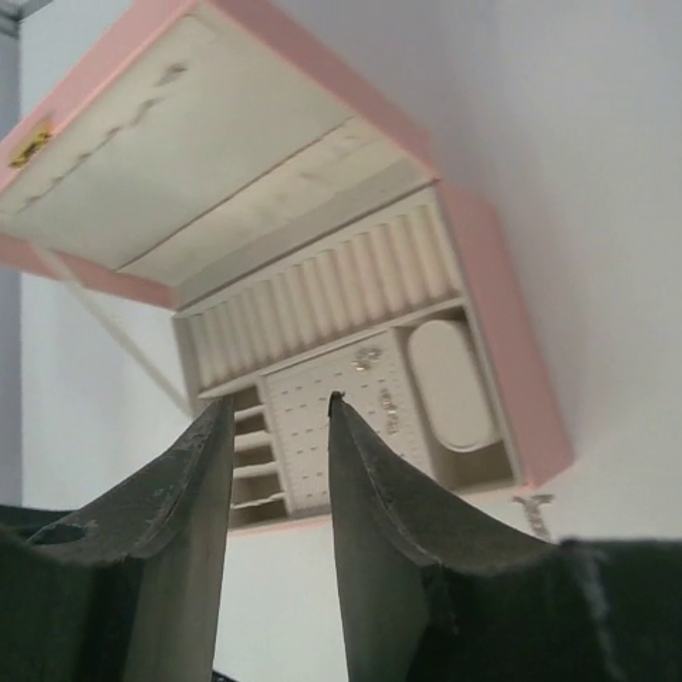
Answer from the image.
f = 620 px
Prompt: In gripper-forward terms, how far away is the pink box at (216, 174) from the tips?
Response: 0.207 m.

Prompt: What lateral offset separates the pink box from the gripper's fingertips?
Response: Should be 0.037 m left.

